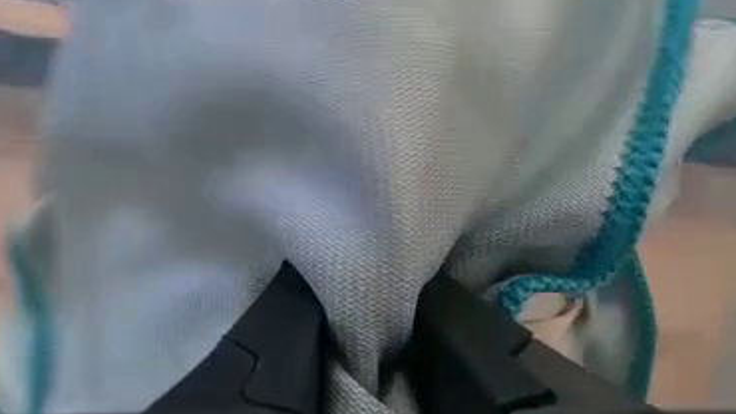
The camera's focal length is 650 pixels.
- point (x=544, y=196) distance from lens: 11 cm
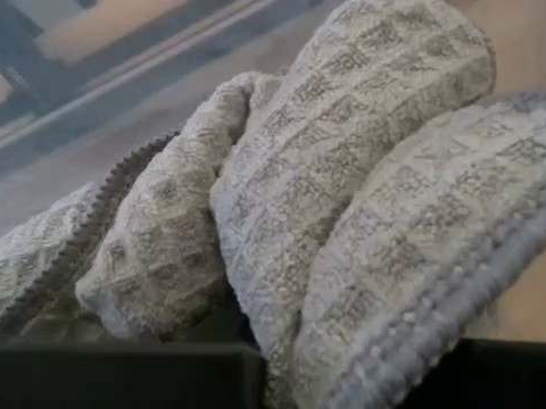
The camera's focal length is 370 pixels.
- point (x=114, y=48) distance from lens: 16 cm
